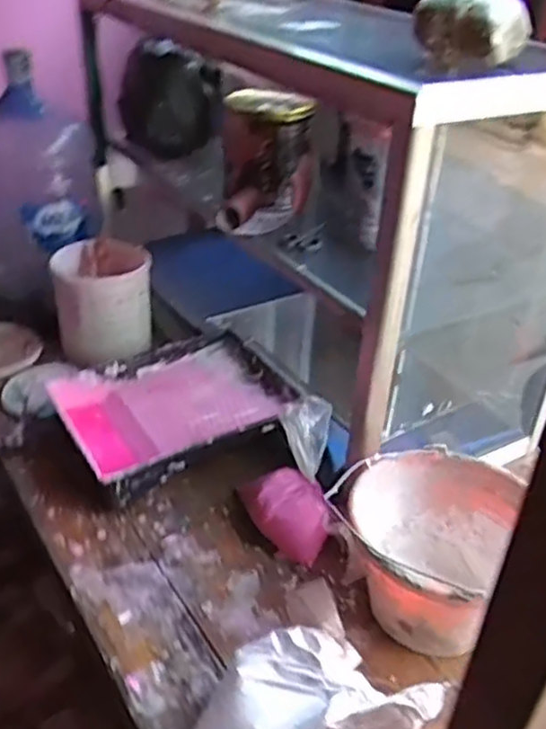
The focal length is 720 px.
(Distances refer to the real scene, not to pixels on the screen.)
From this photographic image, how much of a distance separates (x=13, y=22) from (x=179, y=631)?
1.517 m

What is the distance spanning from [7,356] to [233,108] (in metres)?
0.627

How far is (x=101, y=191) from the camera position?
1.614m

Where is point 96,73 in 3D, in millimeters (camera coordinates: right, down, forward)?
(-360, -591, 1477)

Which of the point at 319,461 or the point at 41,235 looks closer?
the point at 319,461

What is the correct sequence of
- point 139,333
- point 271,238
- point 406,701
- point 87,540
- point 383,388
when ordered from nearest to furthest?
point 406,701
point 383,388
point 87,540
point 271,238
point 139,333

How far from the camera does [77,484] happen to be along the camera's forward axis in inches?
43.55

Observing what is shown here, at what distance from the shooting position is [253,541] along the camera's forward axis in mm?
1013

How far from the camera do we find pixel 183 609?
0.897m

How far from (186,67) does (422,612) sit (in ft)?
3.594

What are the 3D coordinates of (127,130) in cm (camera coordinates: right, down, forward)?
(-30.2, -48.4, 150.3)

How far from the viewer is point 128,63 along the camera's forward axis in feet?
4.676

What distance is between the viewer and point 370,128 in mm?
1040

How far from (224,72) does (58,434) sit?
0.743 m

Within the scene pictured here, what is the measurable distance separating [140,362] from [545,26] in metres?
0.898

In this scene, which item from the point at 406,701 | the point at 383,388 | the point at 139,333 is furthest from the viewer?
the point at 139,333

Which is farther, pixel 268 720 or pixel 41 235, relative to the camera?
pixel 41 235

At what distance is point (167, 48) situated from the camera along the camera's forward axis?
1375 millimetres

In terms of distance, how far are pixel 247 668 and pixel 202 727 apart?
74mm

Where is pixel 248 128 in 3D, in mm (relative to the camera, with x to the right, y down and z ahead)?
(-40, -379, 1169)

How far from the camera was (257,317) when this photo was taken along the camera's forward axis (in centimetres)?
201.4

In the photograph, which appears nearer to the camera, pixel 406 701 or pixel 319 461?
pixel 406 701

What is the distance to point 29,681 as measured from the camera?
1582mm
